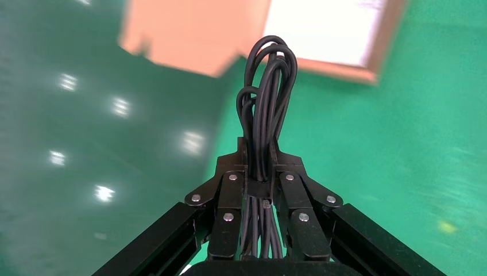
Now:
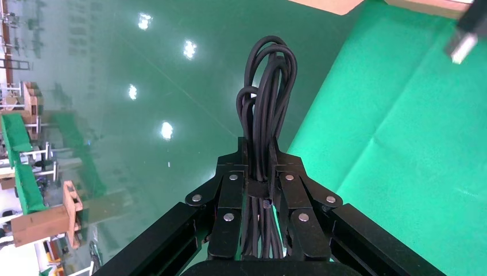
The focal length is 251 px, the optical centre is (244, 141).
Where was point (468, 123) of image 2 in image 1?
[340, 159]
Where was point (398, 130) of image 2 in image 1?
hidden
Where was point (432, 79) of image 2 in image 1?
[303, 123]
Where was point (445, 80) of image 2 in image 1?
[313, 123]
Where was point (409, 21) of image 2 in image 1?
hidden
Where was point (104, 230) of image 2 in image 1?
out of view
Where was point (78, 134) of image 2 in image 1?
out of view
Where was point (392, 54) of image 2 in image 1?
hidden
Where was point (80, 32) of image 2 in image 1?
out of view
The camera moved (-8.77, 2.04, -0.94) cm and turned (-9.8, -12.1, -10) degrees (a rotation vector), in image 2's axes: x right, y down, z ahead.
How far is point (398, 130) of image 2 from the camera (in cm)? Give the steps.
In image 1: hidden, so can't triangulate
Depth by eye: about 36.2 cm
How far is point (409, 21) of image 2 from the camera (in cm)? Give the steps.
In image 1: hidden, so can't triangulate
Depth by eye: about 33.6 cm
